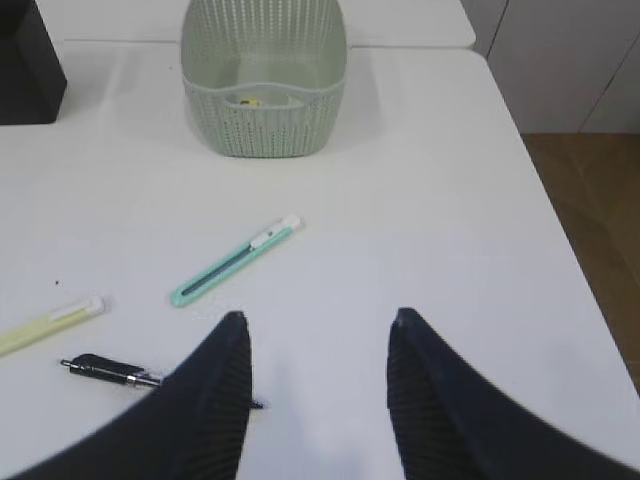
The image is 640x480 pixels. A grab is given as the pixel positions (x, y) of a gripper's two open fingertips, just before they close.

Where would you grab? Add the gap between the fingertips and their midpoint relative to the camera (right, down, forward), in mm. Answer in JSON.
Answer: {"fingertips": [[225, 246], [253, 275]], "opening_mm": 38, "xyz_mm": [-69, 33, 412]}

